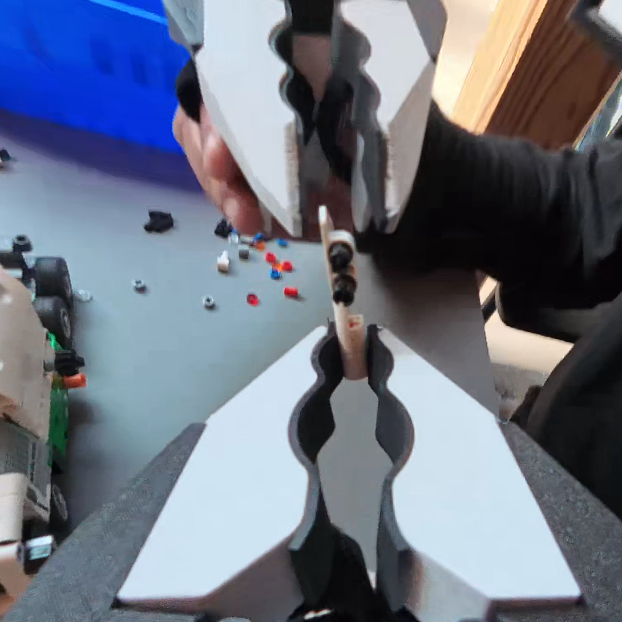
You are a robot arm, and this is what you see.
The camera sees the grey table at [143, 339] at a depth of 0.307m.
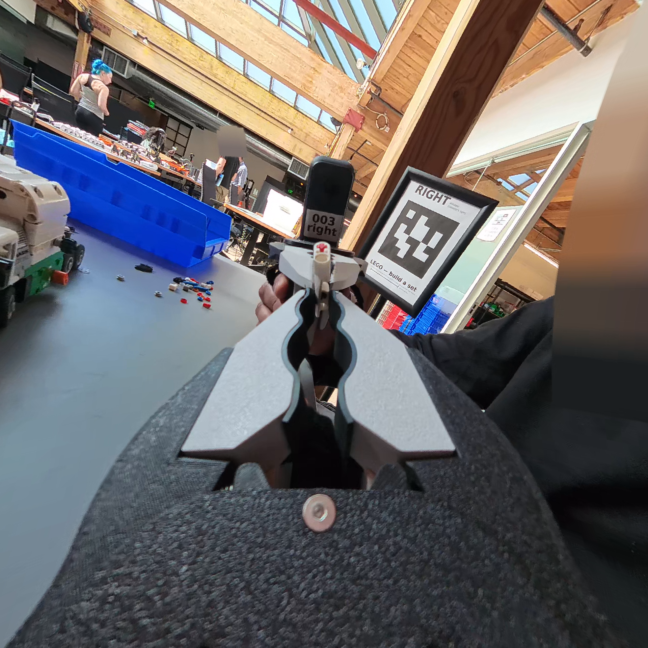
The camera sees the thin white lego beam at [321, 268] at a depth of 0.124m.
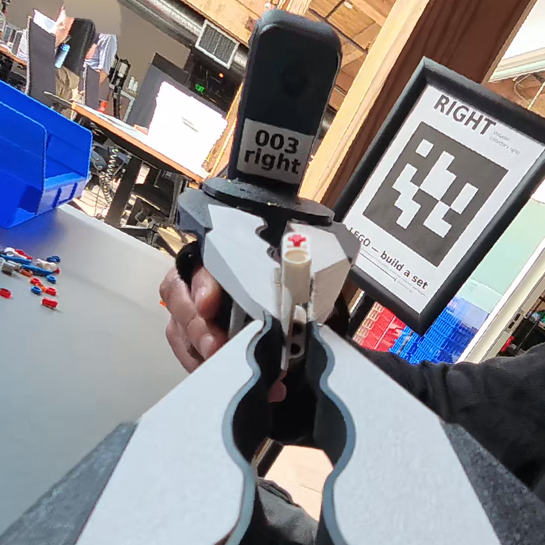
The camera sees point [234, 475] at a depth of 0.078m.
